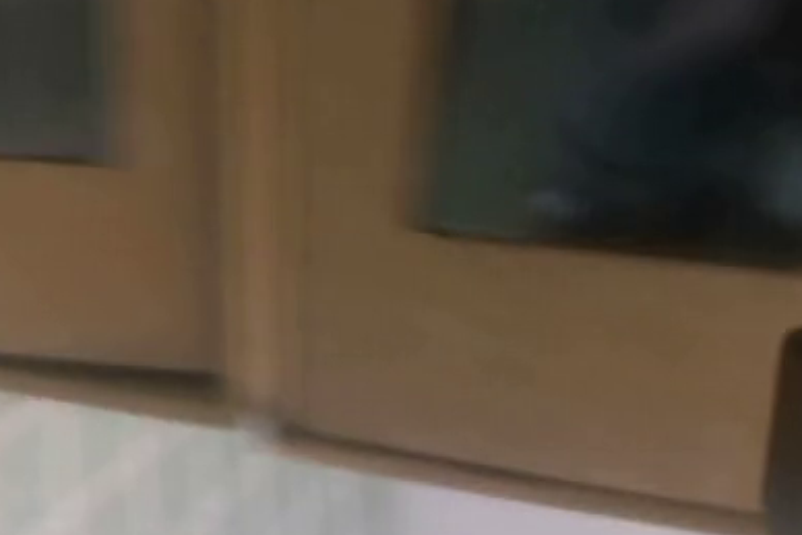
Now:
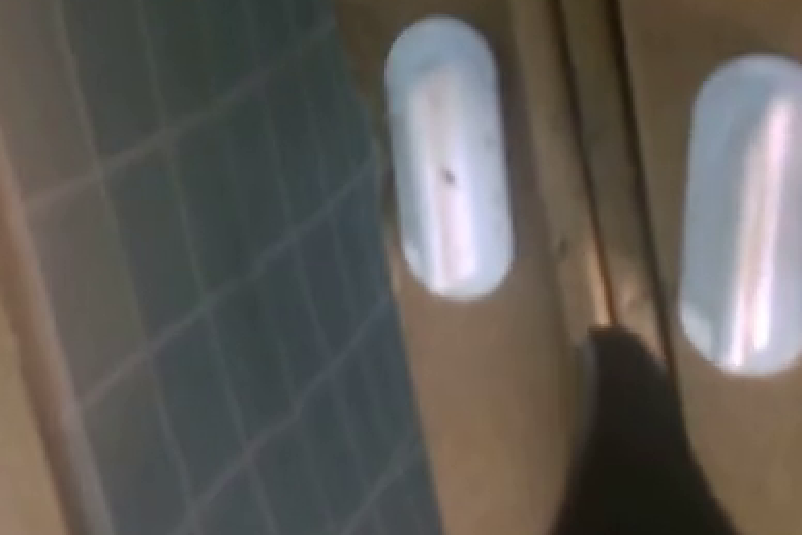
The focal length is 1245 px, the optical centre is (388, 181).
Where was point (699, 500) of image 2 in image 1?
on the gripper
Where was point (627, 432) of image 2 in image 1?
on the gripper
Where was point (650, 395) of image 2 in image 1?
on the gripper
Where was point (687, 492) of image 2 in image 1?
on the gripper
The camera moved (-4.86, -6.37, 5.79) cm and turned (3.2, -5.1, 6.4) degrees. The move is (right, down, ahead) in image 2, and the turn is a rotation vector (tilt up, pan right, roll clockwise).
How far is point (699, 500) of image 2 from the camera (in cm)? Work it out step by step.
Same point in image 1: it moves with the camera, so can't triangulate
Depth ≈ 8.3 cm
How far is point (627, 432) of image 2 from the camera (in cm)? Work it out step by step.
Same point in image 1: it moves with the camera, so can't triangulate
Depth ≈ 9.4 cm
